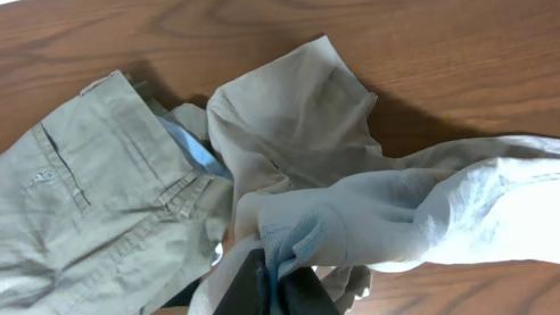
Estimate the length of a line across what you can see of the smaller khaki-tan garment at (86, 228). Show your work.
Physical size ≈ 23.4 cm
Edges: (14, 144), (154, 309)
Apparent size = sqrt((154 - 14)^2 + (309 - 144)^2) = 216 px
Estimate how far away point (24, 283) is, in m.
0.333
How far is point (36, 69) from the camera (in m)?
0.541
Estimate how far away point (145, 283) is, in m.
0.345
